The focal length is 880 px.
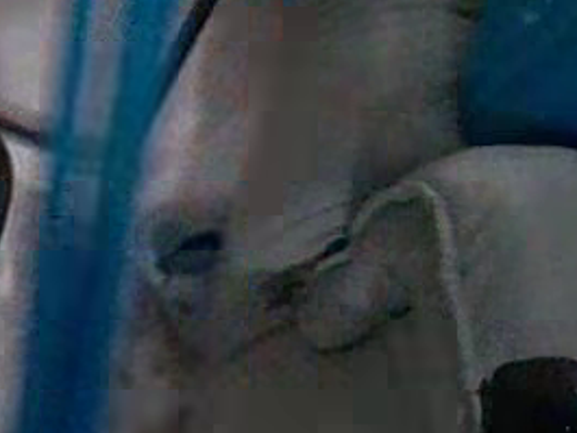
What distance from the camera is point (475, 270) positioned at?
402 mm

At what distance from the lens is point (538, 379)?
0.096 m

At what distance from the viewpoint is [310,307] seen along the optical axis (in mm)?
511

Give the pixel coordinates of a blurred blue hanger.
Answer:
(94,201)

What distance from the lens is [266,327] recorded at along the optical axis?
0.557 metres

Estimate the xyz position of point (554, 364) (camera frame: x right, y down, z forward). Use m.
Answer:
(0.028, 0.016, 0.098)

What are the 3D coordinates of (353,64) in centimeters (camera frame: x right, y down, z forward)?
(4.0, -9.7, 58.1)

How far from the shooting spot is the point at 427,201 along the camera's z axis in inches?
17.13

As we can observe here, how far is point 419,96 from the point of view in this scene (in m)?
0.549

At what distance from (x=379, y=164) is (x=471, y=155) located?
9.6cm

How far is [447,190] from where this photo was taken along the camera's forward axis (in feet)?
1.420

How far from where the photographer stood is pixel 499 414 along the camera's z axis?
0.100m
